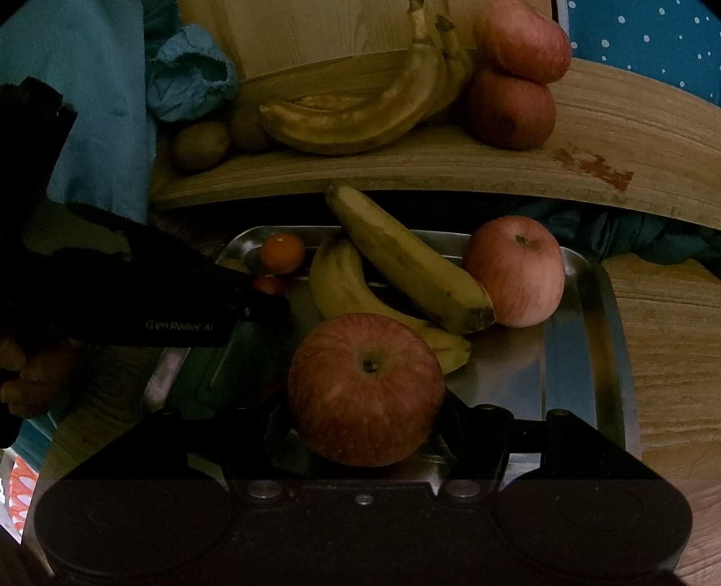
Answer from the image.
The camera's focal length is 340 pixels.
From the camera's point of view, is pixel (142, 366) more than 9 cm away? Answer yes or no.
yes
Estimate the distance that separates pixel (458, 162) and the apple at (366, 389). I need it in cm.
16.9 cm
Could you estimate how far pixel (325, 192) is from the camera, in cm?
20.5 cm
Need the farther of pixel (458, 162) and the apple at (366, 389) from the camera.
pixel (458, 162)
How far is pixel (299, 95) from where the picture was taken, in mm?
253 mm
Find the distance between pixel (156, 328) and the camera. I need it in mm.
109 mm
